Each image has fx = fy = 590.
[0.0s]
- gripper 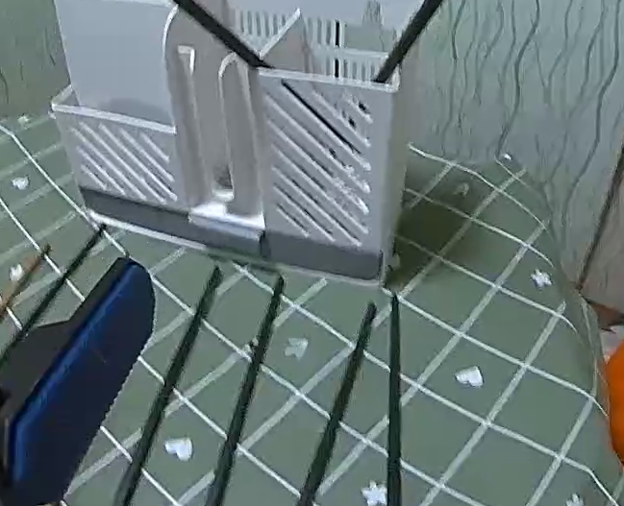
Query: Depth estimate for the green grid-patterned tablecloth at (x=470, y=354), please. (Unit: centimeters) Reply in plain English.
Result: Around 36.8 cm.
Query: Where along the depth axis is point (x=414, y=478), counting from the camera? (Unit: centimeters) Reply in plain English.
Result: The camera is 31.0 cm from point (x=414, y=478).
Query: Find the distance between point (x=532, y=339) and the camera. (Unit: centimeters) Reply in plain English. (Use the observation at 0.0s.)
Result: Looks like 37.1 cm.
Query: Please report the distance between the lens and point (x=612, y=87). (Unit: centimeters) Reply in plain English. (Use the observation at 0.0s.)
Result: Roughly 63.1 cm.
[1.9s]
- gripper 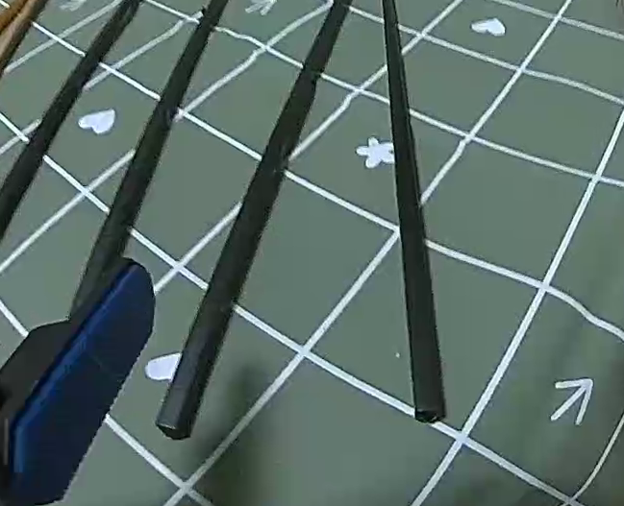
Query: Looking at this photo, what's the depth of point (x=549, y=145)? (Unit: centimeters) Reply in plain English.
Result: About 19.8 cm.
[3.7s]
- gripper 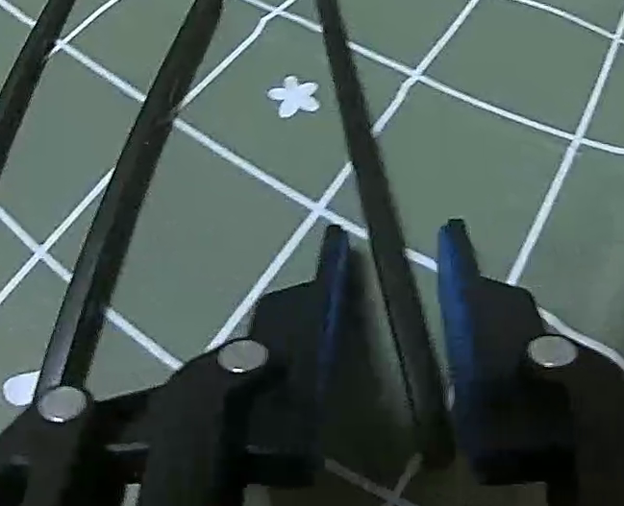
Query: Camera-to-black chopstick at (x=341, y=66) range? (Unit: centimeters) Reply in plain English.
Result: That's 15.9 cm.
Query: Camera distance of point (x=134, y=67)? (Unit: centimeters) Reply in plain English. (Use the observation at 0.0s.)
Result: 36.3 cm.
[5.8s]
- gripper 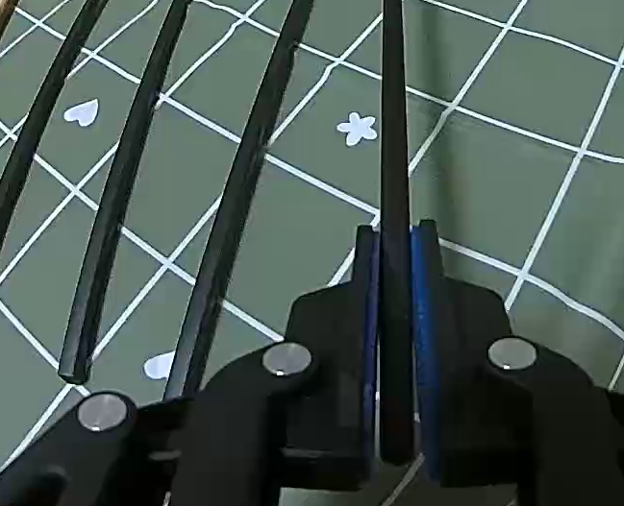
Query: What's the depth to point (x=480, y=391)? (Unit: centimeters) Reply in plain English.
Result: I'd estimate 8.2 cm.
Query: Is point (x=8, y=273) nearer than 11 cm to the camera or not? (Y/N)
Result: N
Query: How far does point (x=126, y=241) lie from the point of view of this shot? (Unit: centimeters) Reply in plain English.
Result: Estimated at 19.4 cm.
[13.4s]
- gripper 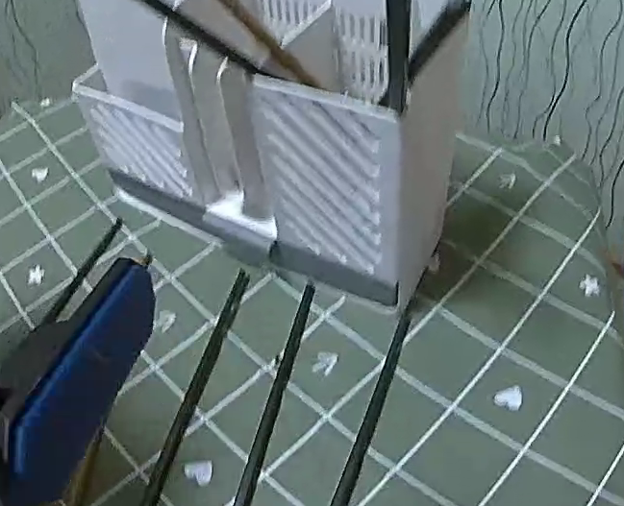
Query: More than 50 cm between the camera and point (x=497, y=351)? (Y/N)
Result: N
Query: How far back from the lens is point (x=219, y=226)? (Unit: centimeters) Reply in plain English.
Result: The depth is 38.1 cm.
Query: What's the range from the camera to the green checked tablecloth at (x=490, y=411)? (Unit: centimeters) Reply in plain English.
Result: It's about 32.3 cm away.
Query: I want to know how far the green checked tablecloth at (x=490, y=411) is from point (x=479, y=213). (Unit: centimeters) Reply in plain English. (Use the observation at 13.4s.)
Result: ~15.7 cm
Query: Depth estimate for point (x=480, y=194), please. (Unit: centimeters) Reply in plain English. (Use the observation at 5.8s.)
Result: 18.2 cm from the camera.
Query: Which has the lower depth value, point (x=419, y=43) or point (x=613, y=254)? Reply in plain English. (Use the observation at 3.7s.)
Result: I'd say point (x=613, y=254).
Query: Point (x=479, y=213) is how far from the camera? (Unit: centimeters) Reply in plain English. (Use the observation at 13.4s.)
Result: Estimated at 41.9 cm.
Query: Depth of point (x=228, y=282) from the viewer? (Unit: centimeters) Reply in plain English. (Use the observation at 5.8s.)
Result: That's 18.3 cm.
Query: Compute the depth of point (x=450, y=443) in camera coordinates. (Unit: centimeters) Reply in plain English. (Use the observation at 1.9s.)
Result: 14.5 cm.
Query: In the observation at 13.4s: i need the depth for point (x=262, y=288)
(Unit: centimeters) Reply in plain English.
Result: 39.2 cm from the camera.
